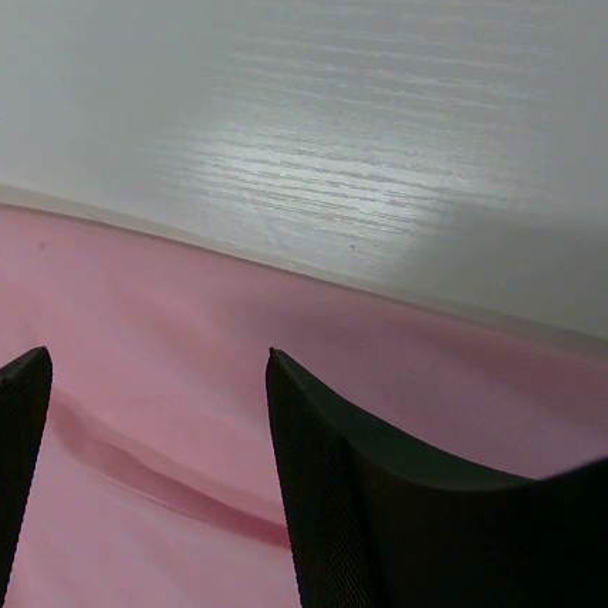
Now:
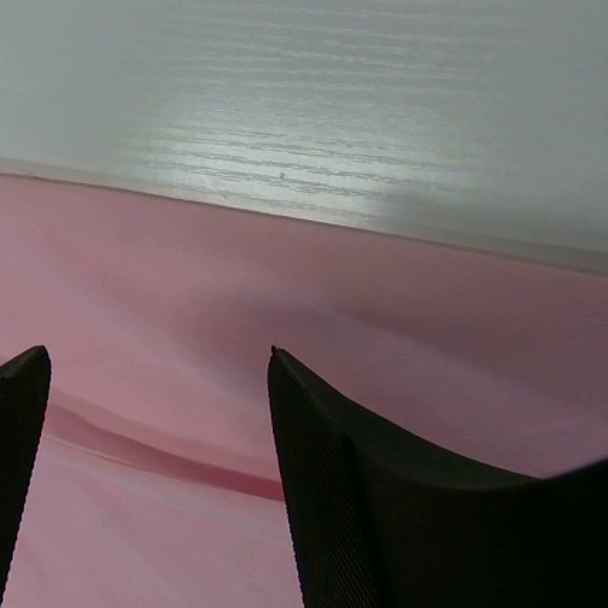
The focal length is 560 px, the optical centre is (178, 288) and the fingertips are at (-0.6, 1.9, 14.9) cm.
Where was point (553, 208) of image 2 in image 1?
out of view
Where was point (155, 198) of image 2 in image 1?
[218, 255]
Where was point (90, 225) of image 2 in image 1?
[153, 275]
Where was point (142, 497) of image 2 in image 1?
[189, 541]
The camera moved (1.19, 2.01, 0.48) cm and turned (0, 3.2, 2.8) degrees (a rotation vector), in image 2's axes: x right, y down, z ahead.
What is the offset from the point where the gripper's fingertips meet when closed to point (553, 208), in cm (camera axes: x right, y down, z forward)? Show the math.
Match in image 1: out of view, so can't triangulate
Estimated depth ≈ 13.5 cm
Right of the camera ≈ 9.2 cm
Down from the camera ≈ -2.0 cm
From the fingertips = (right, down, depth) − fingertips = (9.2, -2.0, 13.5) − (-0.6, 1.9, 14.9) = (9.8, -3.9, -1.4) cm
Between the fingers? no
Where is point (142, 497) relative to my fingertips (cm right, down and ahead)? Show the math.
Match in image 1: (189, 541)
Lens distortion: small
With the camera's turn undone = (189, 541) rotated by (0, -3.2, -2.8) degrees = (170, 541)
Shift in y = 541 − 497 = 44 px
Pixels from centre = 541 − 288 = 253 px
Depth = (focal length × move down − pixels from centre × move ahead) / shift = (560 × 2.01 − 253 × 0.48) / 44 = (1125.6 − 121.44) / 44 = 1004.16 / 44 = 22.8 cm
Right of the camera = (x − centre x) × depth / focal length = (142 − 178) × 22.8 / 560 = -1.5 cm
Down from the camera = (y − centre y) × depth / focal length = (497 − 288) × 22.8 / 560 = 8.5 cm
From the fingertips = (right, down, depth) − fingertips = (-1.5, 8.5, 22.8) − (-0.6, 1.9, 14.9) = (-0.9, 6.6, 7.9) cm
Between the fingers? no
